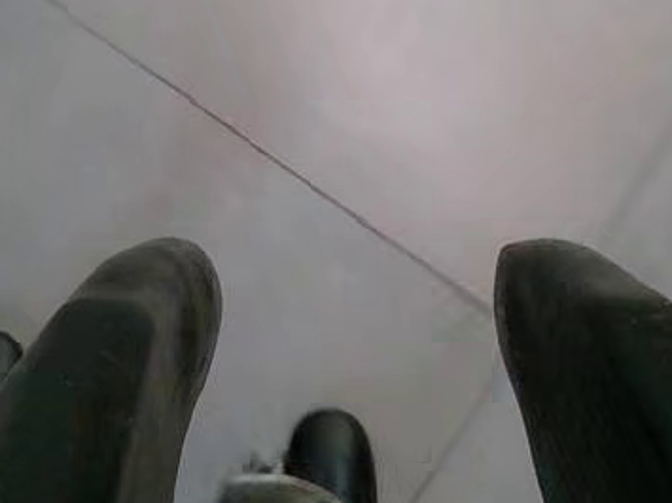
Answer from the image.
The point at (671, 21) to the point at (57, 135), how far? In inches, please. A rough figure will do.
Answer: 20 in
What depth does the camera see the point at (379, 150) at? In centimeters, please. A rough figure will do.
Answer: 60 cm
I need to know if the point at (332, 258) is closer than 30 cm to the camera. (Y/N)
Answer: N
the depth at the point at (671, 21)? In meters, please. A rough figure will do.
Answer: 0.60 m
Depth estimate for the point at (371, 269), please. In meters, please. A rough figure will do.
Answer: 0.60 m
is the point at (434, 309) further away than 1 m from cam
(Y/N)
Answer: N
